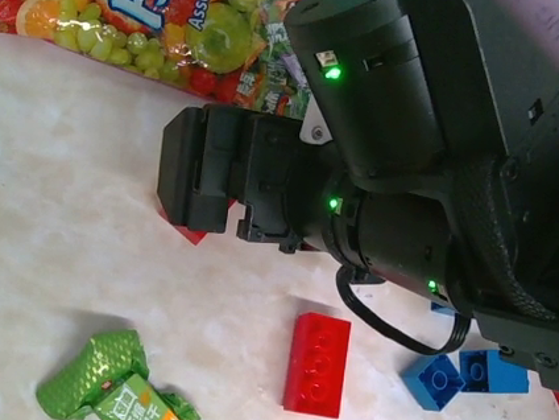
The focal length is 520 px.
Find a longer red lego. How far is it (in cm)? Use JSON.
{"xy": [319, 341], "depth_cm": 34.0}
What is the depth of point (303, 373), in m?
0.34
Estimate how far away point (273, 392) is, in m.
0.34
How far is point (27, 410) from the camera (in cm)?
28.4
